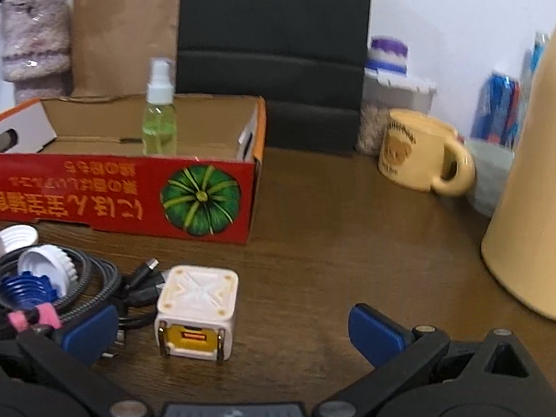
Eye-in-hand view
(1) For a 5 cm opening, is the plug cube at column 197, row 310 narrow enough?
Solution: yes
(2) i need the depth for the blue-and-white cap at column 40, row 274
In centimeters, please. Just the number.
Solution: 19.7
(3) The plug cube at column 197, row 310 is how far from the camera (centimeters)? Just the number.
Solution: 17.3
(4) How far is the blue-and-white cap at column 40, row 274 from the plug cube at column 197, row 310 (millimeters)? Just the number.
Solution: 106
